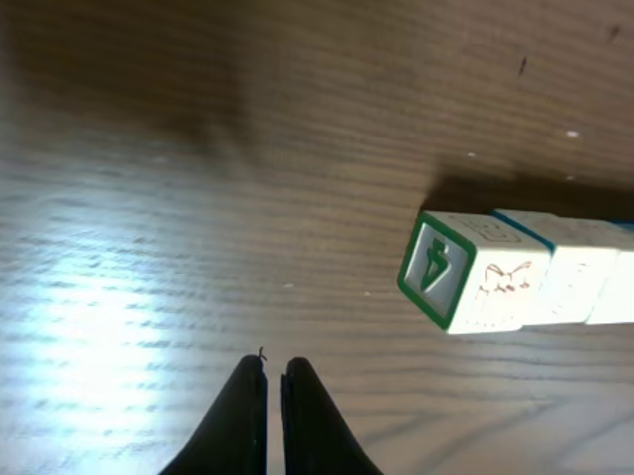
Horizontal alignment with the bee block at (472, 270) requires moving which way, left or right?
right
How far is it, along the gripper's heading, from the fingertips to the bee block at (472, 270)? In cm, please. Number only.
4
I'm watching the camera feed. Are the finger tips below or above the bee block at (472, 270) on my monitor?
below
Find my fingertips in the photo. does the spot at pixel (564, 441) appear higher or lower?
lower
